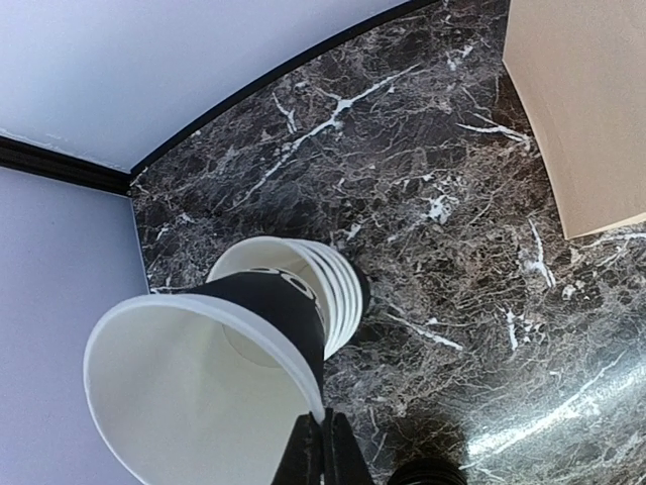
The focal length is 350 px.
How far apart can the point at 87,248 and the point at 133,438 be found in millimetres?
441

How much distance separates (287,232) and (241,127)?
6.24 inches

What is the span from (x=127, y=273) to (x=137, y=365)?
0.447 metres

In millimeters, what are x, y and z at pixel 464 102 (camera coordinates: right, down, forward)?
(163, -152, 330)

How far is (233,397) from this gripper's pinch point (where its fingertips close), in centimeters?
6.5

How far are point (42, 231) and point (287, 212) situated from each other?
34.8cm

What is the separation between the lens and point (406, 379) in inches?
12.97

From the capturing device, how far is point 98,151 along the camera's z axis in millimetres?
457

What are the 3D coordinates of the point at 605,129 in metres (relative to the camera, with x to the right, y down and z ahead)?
(0.185, -0.072, 0.158)

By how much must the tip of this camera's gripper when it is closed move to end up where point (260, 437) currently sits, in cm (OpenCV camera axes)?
(-2.5, 2.5, 3.4)

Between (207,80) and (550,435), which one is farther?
(207,80)

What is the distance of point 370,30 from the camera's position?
376 millimetres

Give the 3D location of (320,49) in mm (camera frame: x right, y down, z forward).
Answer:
(8, -257, 410)

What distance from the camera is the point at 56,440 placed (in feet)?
0.898

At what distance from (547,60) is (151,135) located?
20.47 inches

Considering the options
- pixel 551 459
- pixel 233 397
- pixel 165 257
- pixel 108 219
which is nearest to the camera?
pixel 233 397

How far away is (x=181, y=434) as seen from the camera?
0.119 metres

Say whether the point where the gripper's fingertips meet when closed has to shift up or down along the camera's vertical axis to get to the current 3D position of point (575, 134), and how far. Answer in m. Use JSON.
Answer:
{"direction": "up", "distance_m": 0.137}

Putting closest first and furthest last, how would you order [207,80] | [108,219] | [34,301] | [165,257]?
[34,301] → [207,80] → [165,257] → [108,219]

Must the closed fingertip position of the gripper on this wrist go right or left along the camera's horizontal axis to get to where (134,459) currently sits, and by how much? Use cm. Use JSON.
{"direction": "left", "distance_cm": 7.1}

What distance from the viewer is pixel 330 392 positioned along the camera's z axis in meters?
0.357

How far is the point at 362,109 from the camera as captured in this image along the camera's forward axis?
14.66 inches

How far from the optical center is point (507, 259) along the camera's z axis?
0.304 metres

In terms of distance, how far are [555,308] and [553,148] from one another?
0.154 meters

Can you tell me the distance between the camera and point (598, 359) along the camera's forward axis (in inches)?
10.05

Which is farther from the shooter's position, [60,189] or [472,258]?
[60,189]

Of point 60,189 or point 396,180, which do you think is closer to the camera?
point 396,180
